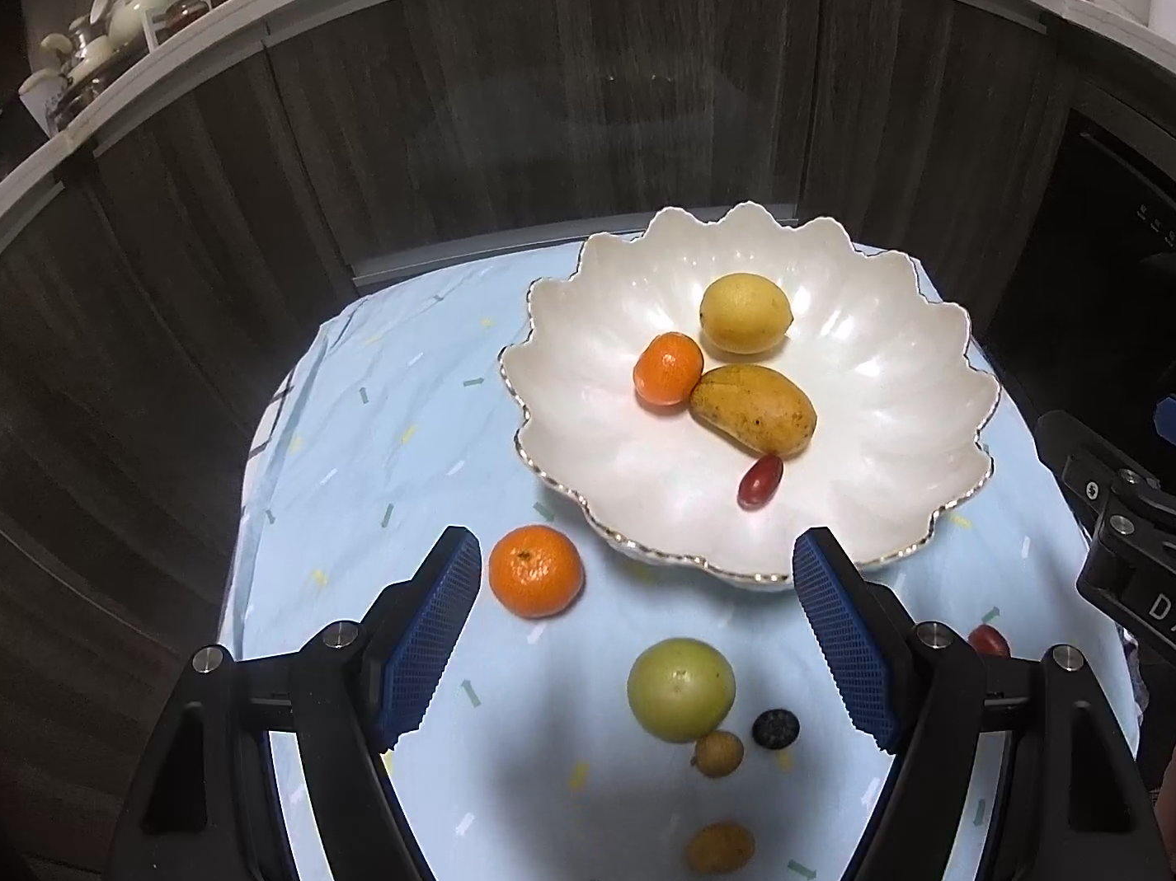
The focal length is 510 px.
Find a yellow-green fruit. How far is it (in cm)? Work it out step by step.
Pixel: (745, 315)
Edge pixels: (699, 313), (792, 313)
Size in the image = 792 − 699 = 93 px
True size ≈ 6.1 cm
Depth = focal length × true size ÷ size in the image = 510 × 6.1 ÷ 93 = 33.5 cm
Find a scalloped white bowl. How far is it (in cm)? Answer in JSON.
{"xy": [878, 356], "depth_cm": 32.7}
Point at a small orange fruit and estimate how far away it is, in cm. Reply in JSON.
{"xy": [534, 568], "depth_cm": 22.9}
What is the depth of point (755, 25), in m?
0.413
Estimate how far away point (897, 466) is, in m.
0.273
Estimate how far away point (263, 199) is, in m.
0.465
